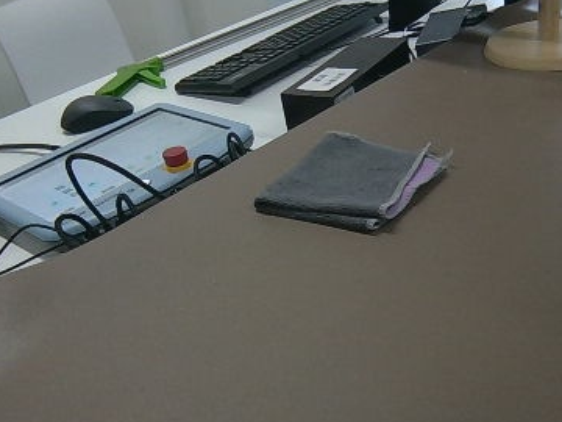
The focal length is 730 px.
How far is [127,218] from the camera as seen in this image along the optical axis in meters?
0.754

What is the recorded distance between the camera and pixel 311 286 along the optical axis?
49.7cm

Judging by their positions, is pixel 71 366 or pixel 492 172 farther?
pixel 492 172

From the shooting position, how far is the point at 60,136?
1.130 m

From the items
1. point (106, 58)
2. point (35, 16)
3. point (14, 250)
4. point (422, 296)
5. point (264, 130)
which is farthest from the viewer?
point (106, 58)

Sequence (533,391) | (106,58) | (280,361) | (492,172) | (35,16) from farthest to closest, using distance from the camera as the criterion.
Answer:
(106,58) > (35,16) > (492,172) > (280,361) > (533,391)

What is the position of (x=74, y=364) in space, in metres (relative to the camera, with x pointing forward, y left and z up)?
(0.472, 0.129, -0.097)

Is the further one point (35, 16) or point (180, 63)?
point (35, 16)

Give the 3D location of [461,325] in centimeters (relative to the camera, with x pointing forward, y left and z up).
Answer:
(43.1, -10.9, -7.0)

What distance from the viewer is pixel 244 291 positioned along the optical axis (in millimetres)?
507

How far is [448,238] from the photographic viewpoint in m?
0.517

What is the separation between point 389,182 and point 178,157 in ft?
1.148

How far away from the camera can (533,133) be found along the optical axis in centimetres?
63.7

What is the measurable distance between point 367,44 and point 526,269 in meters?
0.664

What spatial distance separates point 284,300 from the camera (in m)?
0.489

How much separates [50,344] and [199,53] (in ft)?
3.201

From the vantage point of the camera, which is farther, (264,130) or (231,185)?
(264,130)

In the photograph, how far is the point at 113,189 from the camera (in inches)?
34.00

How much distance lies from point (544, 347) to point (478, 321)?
0.045 m

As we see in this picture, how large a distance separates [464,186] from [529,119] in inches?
5.43

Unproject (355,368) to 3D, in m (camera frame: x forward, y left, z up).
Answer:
(0.418, -0.043, -0.091)

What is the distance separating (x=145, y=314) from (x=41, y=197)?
1.420 feet

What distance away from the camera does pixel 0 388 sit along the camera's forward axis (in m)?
0.466
